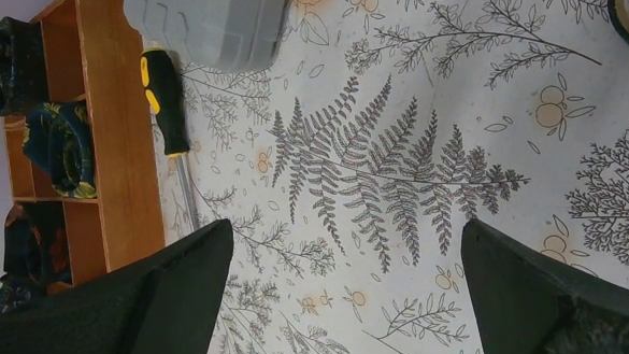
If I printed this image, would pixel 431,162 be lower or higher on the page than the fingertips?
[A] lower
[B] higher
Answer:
[B]
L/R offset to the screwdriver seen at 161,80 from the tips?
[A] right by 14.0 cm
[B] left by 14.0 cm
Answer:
[B]
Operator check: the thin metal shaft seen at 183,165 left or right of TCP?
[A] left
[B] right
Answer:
[A]
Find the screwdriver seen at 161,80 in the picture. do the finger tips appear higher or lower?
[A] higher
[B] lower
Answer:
[B]
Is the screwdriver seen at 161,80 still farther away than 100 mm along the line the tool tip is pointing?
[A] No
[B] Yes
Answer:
[B]
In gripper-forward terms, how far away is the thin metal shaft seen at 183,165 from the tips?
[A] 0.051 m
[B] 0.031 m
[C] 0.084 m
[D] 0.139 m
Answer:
[D]
